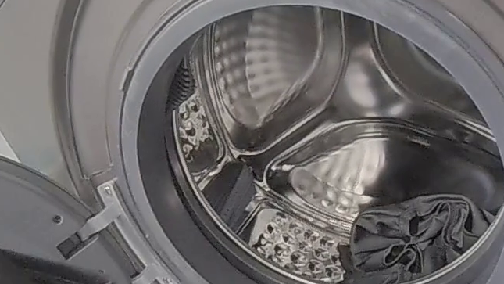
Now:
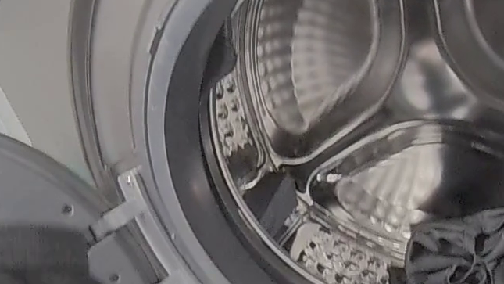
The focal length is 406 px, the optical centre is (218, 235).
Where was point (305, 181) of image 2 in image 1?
[262, 170]
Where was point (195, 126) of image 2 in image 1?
[162, 143]
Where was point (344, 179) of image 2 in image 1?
[297, 168]
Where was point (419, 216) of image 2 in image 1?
[365, 199]
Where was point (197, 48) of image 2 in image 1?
[161, 80]
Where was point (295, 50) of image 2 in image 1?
[249, 58]
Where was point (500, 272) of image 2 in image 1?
[429, 252]
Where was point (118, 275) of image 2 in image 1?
[103, 271]
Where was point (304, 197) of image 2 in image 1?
[262, 185]
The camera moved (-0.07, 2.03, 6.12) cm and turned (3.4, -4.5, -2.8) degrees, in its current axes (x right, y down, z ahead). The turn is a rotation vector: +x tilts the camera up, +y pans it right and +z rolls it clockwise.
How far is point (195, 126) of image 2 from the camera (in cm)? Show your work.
Same point in image 1: (162, 143)
Lens distortion: small
With the camera's turn undone = (162, 143) rotated by (-3.4, 4.5, 2.8) degrees = (199, 167)
Shift in y = 167 - 126 = 41 px
Pixels from centre = 167 - 235 = -68 px
Depth = (focal length * move down - pixels from centre * move ahead) / shift = (406 * 2.03 - (-68) * 6.12) / 41 = (824.18 - (-416.16)) / 41 = 1240.34 / 41 = 30.3 cm
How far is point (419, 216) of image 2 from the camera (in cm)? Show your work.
Same point in image 1: (365, 199)
Lens distortion: too large to triangulate
Estimated depth ~ 53.7 cm
